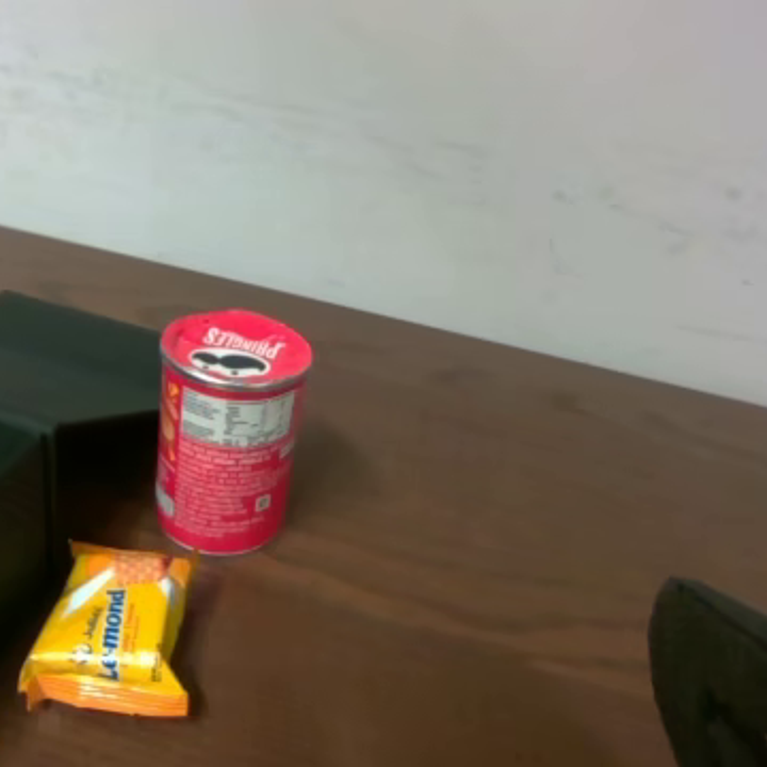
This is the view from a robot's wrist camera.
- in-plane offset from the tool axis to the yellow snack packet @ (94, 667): left: 7.7 cm, then down: 12.9 cm
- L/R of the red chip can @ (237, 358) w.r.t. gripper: left
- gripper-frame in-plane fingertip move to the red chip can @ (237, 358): left: 3.2 cm, then down: 5.0 cm
